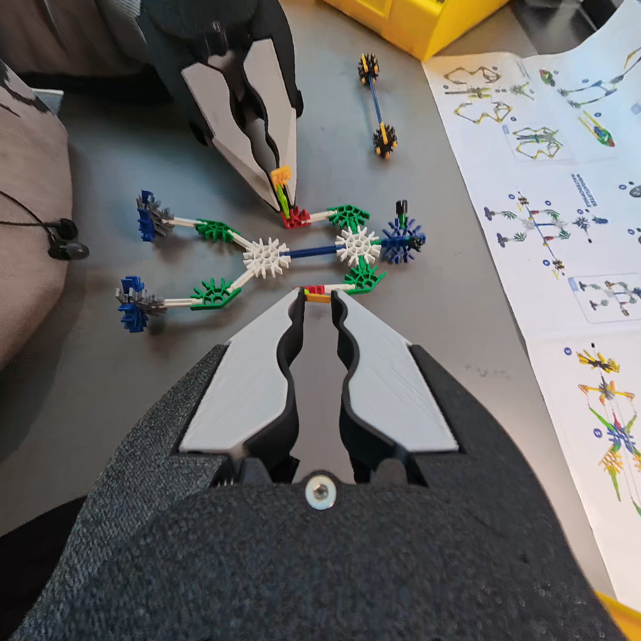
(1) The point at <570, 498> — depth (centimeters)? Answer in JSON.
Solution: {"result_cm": 19}
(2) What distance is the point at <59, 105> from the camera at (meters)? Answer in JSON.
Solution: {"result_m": 0.27}
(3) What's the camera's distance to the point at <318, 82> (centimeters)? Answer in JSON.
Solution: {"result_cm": 31}
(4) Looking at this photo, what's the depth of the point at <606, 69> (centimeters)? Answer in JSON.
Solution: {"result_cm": 32}
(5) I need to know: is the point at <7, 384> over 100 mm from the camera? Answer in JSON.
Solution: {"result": true}
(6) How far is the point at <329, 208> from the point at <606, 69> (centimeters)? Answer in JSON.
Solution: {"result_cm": 40}
